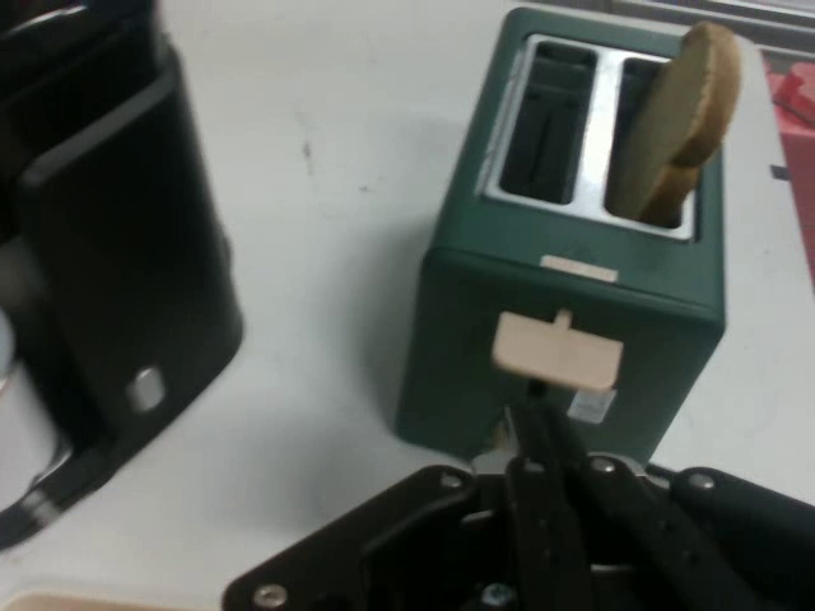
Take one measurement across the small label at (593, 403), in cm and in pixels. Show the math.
Physical size ≈ 1.7 cm
Edge pixels: (574, 396), (608, 410)
Apparent size = √((608 - 574)² + (410 - 396)²) = 37 px
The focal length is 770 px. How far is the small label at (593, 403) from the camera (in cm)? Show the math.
Depth = focal length · physical size / apparent size = 770 · 1.7 / 37 = 35.4 cm
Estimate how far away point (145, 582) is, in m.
0.36
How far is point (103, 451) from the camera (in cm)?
38.4
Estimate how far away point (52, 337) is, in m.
0.33
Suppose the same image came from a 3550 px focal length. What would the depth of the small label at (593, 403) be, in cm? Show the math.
Depth = focal length · physical size / apparent size = 3550 · 1.7 / 37 = 163.1 cm
